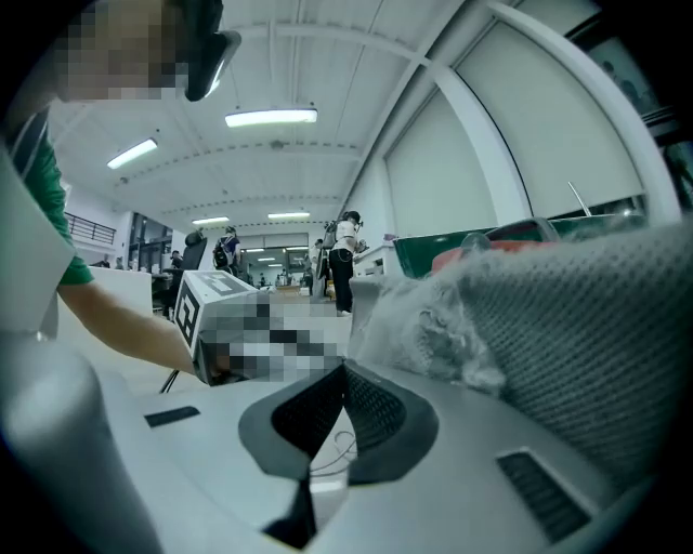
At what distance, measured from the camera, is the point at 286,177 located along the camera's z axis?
3245mm

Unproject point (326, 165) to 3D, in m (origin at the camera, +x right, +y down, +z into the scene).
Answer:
(-0.400, -2.380, 2.966)

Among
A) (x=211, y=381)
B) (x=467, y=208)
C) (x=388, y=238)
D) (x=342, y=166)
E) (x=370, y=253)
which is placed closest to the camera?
(x=211, y=381)

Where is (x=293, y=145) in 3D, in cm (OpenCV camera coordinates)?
(-89.6, -232.9, 229.2)

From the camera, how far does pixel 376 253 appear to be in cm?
169.5

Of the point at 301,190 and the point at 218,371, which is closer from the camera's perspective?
the point at 218,371

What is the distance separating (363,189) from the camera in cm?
305.8

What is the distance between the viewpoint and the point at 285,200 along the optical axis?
4170mm

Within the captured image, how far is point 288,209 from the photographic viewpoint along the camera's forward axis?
4279 mm

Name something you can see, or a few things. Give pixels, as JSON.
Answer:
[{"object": "fuzzy bag", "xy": [540, 314]}]

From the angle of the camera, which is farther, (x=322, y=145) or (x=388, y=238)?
(x=322, y=145)

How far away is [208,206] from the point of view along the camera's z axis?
11.745 feet

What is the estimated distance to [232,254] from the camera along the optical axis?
2.397 meters

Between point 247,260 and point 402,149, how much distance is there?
15.503 ft

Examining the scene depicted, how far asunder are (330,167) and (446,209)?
8.758ft

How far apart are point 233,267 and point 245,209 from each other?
2.554m

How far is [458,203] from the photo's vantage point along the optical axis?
1.307 m

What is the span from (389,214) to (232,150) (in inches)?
114.73
